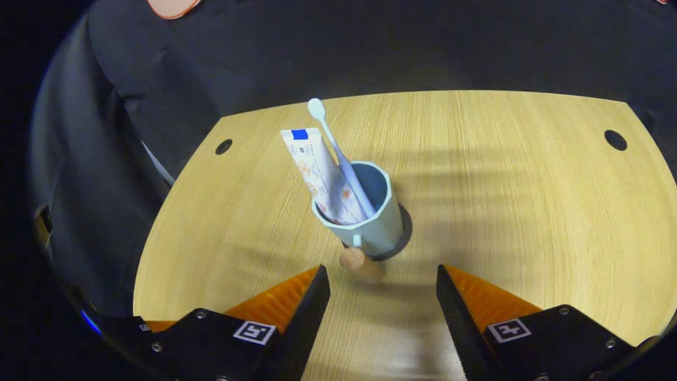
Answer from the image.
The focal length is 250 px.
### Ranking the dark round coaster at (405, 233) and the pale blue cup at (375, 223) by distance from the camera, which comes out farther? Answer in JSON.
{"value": "dark round coaster"}

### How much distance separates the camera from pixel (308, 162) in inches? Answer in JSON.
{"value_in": 7.4}

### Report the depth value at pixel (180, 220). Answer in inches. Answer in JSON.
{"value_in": 17.0}

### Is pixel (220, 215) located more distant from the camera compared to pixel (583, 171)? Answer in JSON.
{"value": true}

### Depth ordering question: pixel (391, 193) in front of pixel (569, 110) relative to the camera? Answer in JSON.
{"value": true}

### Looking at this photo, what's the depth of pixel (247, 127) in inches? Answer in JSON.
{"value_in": 21.0}

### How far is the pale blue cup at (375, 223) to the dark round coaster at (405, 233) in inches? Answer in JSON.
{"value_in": 3.4}

